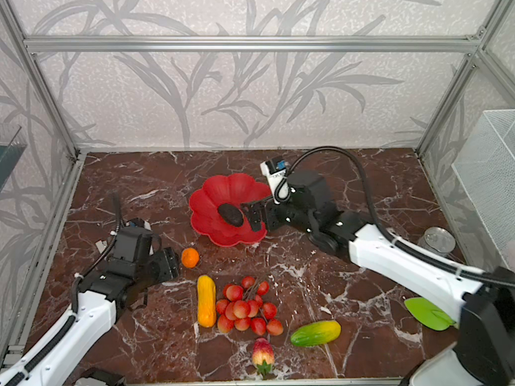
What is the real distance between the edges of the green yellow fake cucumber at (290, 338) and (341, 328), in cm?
11.9
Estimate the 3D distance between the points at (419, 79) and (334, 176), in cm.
37.5
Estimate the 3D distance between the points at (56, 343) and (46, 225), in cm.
71.3
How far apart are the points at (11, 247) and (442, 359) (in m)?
0.973
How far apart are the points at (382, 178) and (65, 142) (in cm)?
105.3
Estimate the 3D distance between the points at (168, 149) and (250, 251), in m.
0.485
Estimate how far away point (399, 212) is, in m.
1.085
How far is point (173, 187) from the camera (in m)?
1.138
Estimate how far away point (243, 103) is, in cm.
114.5
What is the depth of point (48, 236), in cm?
107.3
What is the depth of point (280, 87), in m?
1.099
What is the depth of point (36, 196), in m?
1.073
